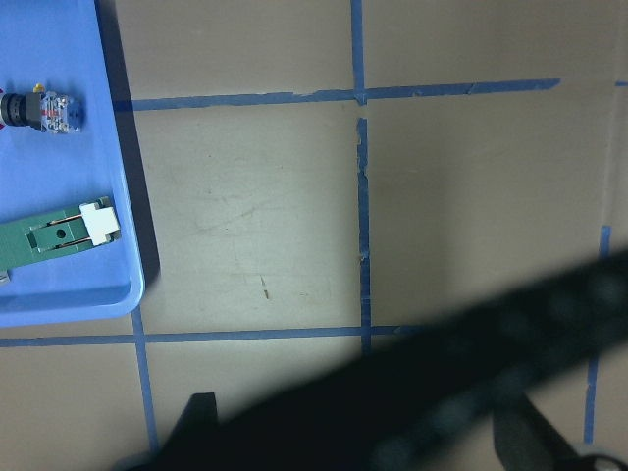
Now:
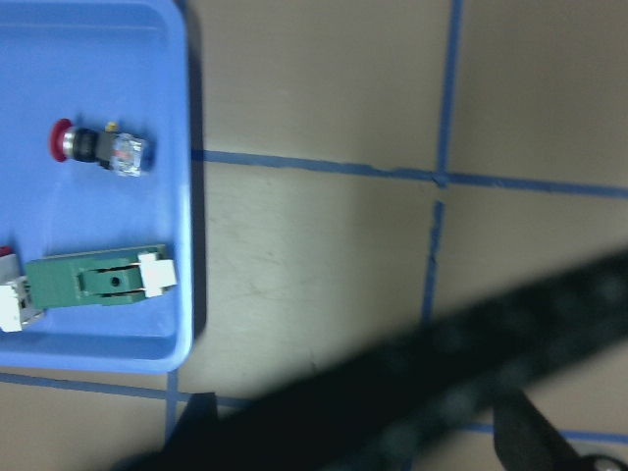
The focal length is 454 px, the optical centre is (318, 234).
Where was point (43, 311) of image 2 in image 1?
[7, 273]
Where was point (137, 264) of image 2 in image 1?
[80, 215]
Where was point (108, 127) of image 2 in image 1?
[36, 88]
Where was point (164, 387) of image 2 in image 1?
[131, 331]
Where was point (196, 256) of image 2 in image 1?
[140, 203]
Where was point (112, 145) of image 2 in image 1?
[40, 105]
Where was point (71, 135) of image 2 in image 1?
[0, 100]
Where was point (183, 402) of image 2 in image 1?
[152, 344]
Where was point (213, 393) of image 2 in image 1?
[178, 333]
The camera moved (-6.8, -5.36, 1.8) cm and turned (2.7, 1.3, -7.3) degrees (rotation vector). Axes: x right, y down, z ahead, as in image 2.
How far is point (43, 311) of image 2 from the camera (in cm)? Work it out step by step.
Same point in image 1: (7, 273)
Lens distortion: small
With the camera's turn undone = (7, 273) rotated by (-2.7, -1.3, 7.3) degrees = (-13, 254)
Disparity in y = 254 - 311 = -57 px
Pixels from centre = 254 - 234 = 20 px
Depth = (focal length * move down - pixels from centre * move ahead) / disparity = (454 * (-5.36) - 20 * 1.8) / (-57) = (-2433.44 - 36) / (-57) = -2469.44 / (-57) = 43.3 cm
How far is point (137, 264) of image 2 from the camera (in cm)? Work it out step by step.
Same point in image 1: (80, 215)
Lens distortion: small
With the camera's turn undone = (80, 215) rotated by (-2.7, -1.3, 7.3) degrees = (70, 205)
Disparity in x = 70 - 137 = -67 px
Pixels from centre = 70 - 318 = -248 px
Depth = (focal length * move right - pixels from centre * move ahead) / disparity = (454 * (-6.8) - (-248) * 1.8) / (-67) = (-3087.2 - (-446.4)) / (-67) = -2640.8 / (-67) = 39.4 cm
